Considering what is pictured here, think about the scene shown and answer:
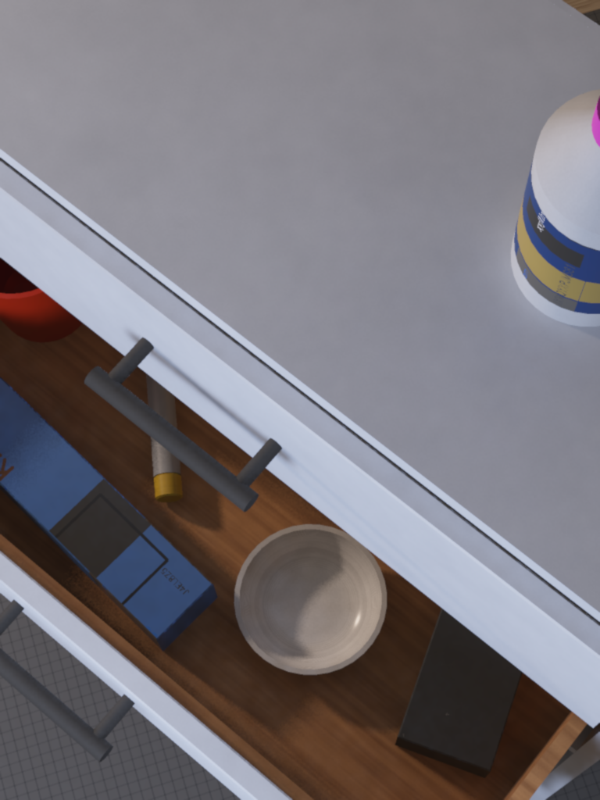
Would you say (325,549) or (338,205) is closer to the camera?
(338,205)

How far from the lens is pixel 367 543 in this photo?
0.800m

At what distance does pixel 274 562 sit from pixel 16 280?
0.807 ft

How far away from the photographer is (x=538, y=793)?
1.111m

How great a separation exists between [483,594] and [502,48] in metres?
0.254

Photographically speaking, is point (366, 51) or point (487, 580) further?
point (366, 51)

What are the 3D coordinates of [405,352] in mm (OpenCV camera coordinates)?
(46, -21, 699)

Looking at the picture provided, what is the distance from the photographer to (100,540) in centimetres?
91.7

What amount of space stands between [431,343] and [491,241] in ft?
0.183

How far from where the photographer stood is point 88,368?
3.251ft

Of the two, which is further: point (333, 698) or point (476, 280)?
point (333, 698)

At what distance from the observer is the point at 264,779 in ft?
2.589

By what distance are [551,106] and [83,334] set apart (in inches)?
14.72

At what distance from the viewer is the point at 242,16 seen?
75.7 centimetres

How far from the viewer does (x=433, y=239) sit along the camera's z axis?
0.717m

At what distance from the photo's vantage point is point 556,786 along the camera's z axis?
1042 mm

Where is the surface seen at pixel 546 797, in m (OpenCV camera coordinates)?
(0.170, 0.273, 1.102)

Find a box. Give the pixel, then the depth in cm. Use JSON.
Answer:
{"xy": [459, 700], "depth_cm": 88.5}
